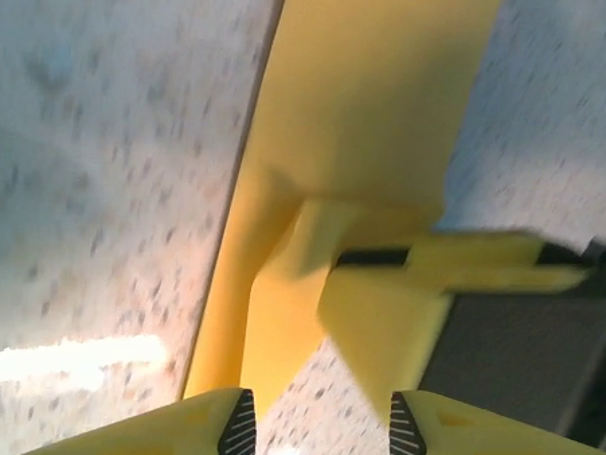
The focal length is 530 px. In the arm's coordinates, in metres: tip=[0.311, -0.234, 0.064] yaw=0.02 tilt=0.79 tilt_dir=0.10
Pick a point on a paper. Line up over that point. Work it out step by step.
Paper: at (370, 74)
Where the gripper would land: (166, 297)
Error right in the picture ≈ 0.072 m
Error up in the picture ≈ 0.046 m
Picture right, in the arm's axes = (cos(yaw), sin(yaw)) = (cos(0.02), sin(0.02)) = (1.000, 0.020)
Picture up, in the arm's axes = (-sin(yaw), cos(yaw)) = (-0.020, 1.000)
Move = error right * picture right + error up * picture up = 0.072 * (1.000, 0.020) + 0.046 * (-0.020, 1.000) = (0.071, 0.047) m
Target = tip + move = (0.311, -0.234) + (0.071, 0.047) = (0.382, -0.187) m
Distance to move = sqrt(0.071^2 + 0.047^2) = 0.085 m
Already lined up (within 0.02 m)? 0.085 >= 0.02, so no
